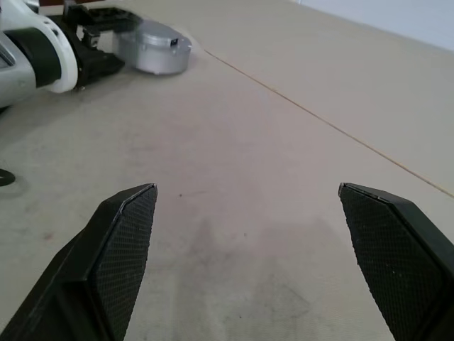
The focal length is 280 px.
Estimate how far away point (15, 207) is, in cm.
17.6
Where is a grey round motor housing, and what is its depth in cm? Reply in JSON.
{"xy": [154, 49], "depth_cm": 29.1}
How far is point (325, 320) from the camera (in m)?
0.14
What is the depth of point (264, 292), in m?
0.15
